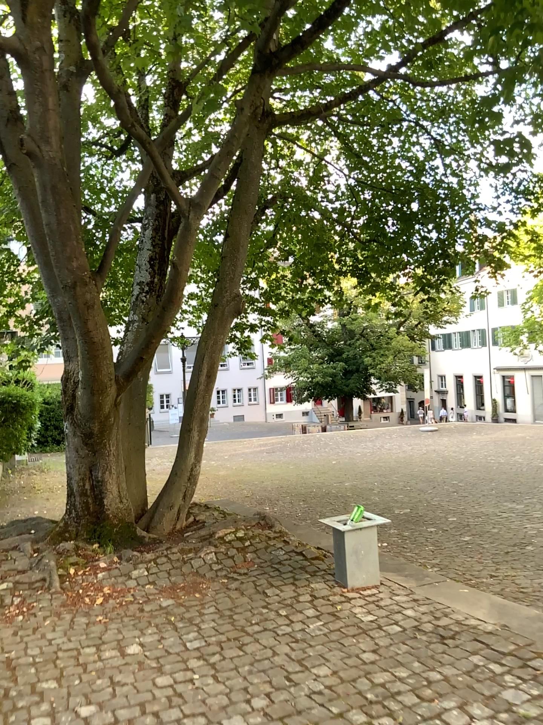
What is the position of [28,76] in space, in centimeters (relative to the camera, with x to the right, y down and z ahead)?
(-148, -170, 368)

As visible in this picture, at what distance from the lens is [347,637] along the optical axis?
10.1ft

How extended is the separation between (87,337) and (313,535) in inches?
92.9

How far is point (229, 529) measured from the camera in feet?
16.3

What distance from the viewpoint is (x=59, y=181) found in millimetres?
3822

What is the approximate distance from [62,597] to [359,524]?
1937 millimetres

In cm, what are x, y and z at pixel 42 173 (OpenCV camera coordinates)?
(-149, -119, 394)

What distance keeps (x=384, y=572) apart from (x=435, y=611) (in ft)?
2.66

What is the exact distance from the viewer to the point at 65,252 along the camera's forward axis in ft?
12.9

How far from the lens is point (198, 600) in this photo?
368cm

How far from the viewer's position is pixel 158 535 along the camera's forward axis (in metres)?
4.85

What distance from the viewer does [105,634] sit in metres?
3.23

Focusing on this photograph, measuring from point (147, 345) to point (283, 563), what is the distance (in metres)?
1.85

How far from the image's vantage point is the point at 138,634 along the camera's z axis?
3.22 meters

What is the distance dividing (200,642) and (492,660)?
4.64 feet

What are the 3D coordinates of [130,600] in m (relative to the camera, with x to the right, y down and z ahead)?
(-0.87, 1.52, 3.72)

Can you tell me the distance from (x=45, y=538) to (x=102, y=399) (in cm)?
121

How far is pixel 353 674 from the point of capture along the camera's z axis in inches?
106
